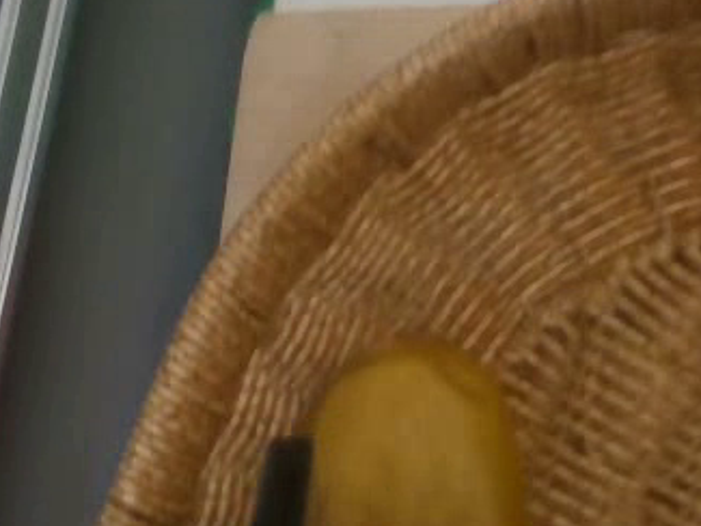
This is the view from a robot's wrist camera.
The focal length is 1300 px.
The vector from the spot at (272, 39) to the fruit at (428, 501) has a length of 16.6 cm.
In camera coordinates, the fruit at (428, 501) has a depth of 27.1 cm.
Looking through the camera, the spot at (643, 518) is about 30.8 cm away.
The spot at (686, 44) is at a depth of 29.0 cm.
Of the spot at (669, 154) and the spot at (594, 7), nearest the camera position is the spot at (594, 7).
